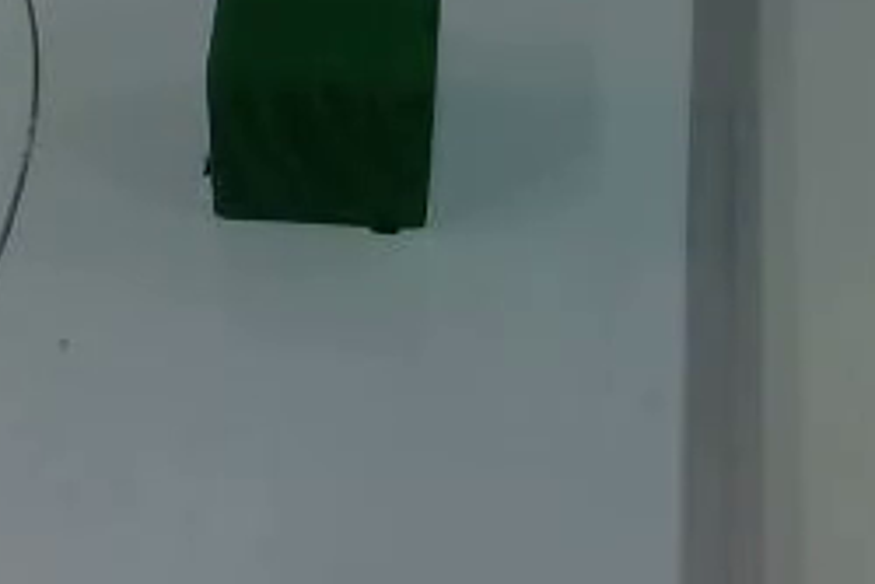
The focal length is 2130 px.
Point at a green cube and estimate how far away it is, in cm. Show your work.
Pixel: (323, 75)
Edge pixels: (207, 69), (434, 80)
Span in pixels = sqrt((434 - 207)**2 + (80 - 69)**2) = 227 px
Physical span ~ 4.8 cm
Depth = focal length * physical span / span in pixels = 2130 * 4.8 / 227 = 45.0 cm
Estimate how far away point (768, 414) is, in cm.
45.3
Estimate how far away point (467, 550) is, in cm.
42.9
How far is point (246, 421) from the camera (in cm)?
45.0
